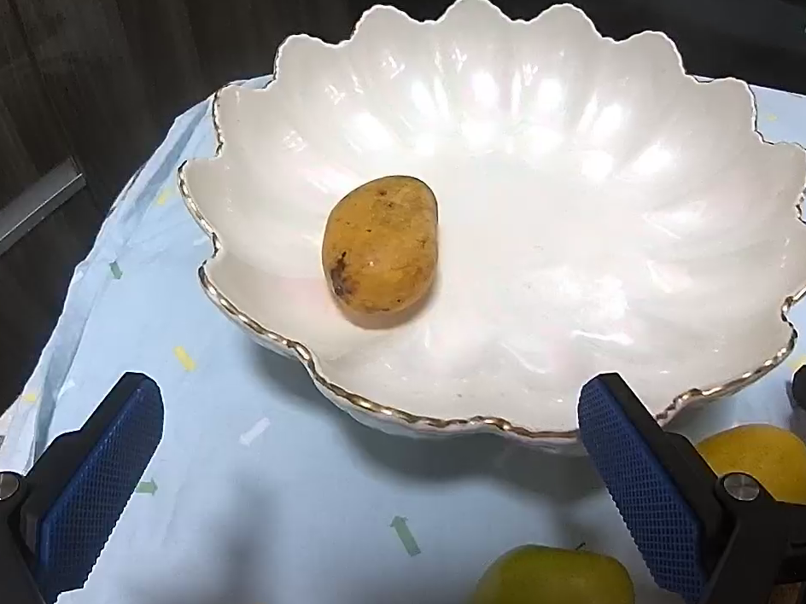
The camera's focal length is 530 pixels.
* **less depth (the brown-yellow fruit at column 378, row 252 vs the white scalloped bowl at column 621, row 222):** The brown-yellow fruit
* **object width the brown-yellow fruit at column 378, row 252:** 4.5 centimetres
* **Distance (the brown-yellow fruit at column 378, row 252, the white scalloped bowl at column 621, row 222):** 13.6 centimetres
